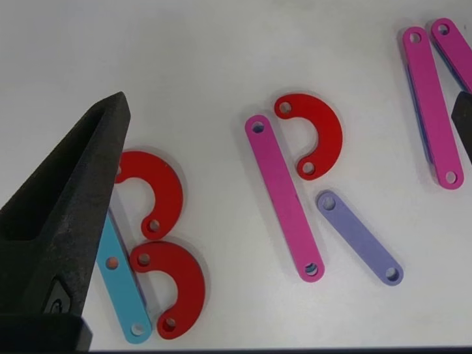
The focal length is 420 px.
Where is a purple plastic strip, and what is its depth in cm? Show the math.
Position in the image: (336, 212)
Endpoints: (320, 193), (399, 283)
Span in pixels = √((399 − 320)² + (283 − 193)²) = 120 px
Actual span ≈ 9.0 cm
Depth = focal length × actual span ÷ span in pixels = 420 × 9.0 ÷ 120 = 31.5 cm
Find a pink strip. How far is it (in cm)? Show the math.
Position in the image: (298, 236)
Endpoints: (253, 116), (315, 280)
Span in pixels = √((315 − 253)² + (280 − 116)²) = 175 px
Actual span ≈ 13.0 cm
Depth = focal length × actual span ÷ span in pixels = 420 × 13.0 ÷ 175 = 31.2 cm
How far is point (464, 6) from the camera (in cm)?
35.0
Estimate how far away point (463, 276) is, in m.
0.322
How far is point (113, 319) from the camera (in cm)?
30.9
